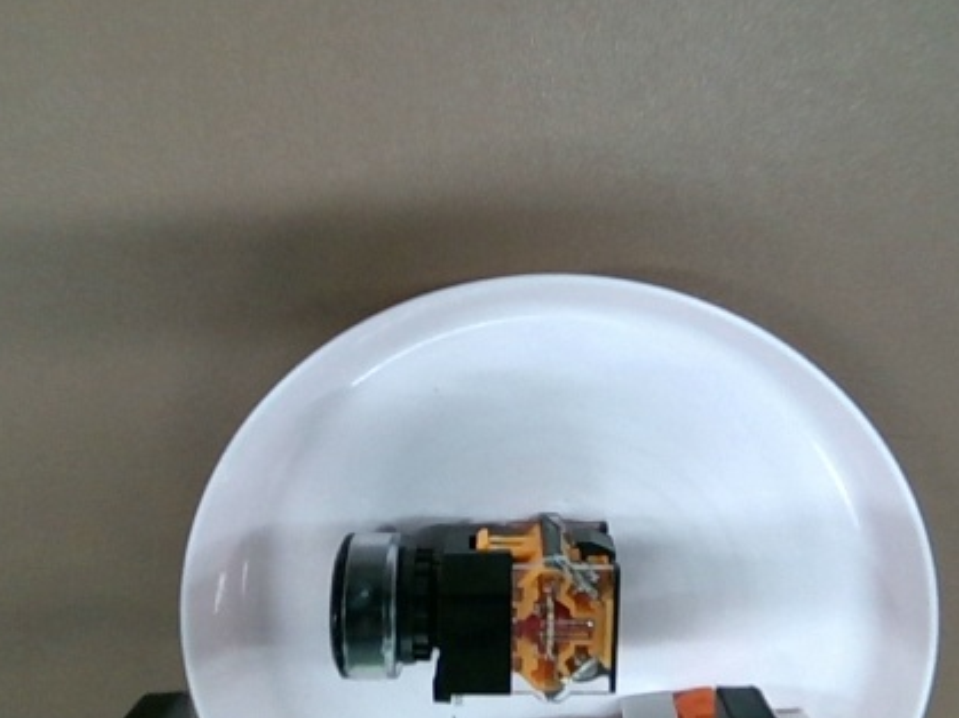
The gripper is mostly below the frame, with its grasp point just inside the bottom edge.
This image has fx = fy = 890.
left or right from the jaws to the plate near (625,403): right
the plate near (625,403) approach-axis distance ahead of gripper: 0.059 m
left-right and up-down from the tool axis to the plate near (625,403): 0.040 m right, then 0.048 m up
